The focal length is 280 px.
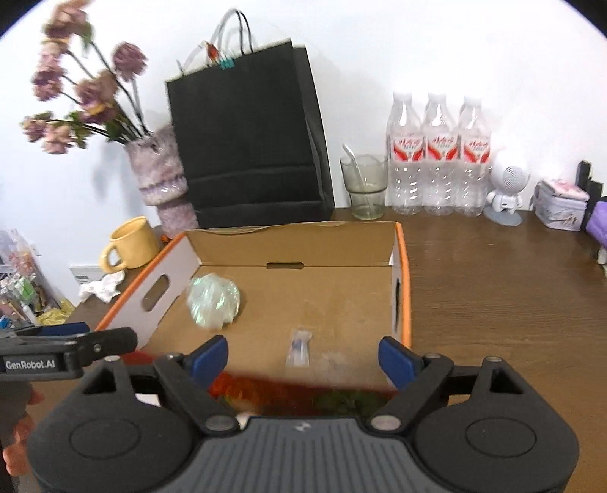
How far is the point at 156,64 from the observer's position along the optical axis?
426mm

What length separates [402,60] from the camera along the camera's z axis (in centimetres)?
36.2

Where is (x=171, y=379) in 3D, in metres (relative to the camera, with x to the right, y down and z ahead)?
(-0.039, 0.031, 0.073)

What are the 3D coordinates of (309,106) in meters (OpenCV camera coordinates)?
(0.009, -0.259, 0.382)

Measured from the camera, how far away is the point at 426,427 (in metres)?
0.05

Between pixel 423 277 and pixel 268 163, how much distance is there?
0.29m

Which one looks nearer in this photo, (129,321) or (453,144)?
(129,321)

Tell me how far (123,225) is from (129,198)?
206 millimetres

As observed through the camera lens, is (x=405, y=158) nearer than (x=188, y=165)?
Yes

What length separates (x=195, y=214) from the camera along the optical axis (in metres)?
0.52

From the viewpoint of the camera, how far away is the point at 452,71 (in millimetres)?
347

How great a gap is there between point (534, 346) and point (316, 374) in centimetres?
25.0

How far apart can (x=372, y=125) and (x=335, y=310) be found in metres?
0.35

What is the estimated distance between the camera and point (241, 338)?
324mm

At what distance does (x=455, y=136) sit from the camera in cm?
38.7

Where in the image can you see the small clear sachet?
(299, 347)

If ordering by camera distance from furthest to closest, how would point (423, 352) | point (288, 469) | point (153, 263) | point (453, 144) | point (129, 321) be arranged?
point (453, 144) → point (153, 263) → point (129, 321) → point (423, 352) → point (288, 469)

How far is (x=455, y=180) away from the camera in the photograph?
1.424 ft
